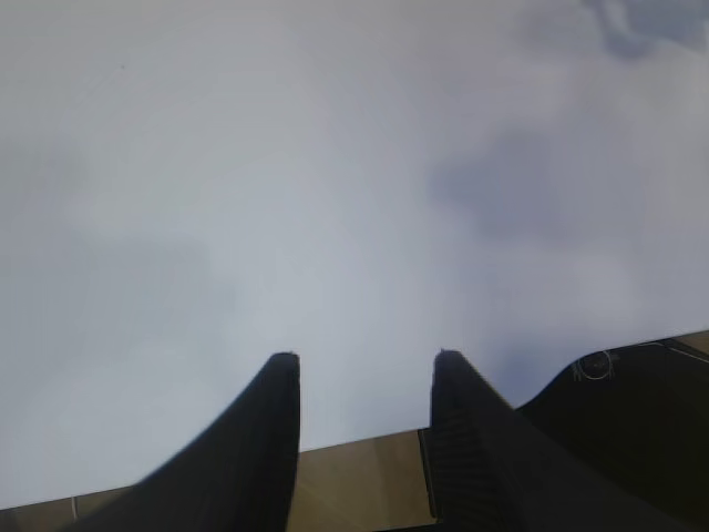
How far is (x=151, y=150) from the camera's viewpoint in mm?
352

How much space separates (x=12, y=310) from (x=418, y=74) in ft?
0.970

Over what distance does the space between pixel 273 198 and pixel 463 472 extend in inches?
10.65

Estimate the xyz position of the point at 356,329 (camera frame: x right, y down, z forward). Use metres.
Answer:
(0.001, 0.050, 0.332)

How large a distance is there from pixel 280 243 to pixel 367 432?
12.6 cm

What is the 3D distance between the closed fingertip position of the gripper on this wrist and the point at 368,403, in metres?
0.216

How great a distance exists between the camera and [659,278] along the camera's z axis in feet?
1.062

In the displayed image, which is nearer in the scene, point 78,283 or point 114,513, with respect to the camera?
point 114,513

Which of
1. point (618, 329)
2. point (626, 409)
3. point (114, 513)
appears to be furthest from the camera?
point (626, 409)

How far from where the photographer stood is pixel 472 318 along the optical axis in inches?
12.93

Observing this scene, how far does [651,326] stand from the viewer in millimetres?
321

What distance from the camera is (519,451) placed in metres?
0.079

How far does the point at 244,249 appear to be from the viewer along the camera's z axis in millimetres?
342

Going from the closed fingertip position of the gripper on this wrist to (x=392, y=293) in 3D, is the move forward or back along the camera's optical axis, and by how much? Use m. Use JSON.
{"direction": "forward", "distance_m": 0.212}

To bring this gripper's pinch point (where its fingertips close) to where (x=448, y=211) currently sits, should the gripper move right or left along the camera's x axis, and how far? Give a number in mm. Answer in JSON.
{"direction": "right", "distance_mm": 55}

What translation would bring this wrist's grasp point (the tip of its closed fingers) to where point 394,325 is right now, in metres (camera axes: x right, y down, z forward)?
(0.022, 0.015, 0.210)

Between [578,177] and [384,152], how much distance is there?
119 millimetres

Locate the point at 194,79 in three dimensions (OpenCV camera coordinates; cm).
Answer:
(-10.4, -10.9, 35.5)

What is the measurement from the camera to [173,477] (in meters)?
0.073

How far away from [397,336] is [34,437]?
23.1 centimetres

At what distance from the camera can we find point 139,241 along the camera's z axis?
34.6 cm

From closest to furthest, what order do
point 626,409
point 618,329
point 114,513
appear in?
point 114,513
point 618,329
point 626,409

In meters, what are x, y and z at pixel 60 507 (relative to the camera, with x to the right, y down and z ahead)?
(-0.178, 0.157, 0.333)

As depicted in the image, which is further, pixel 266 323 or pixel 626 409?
pixel 626 409

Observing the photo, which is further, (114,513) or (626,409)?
(626,409)

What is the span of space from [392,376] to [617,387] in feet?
0.519

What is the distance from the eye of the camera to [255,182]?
13.61 inches
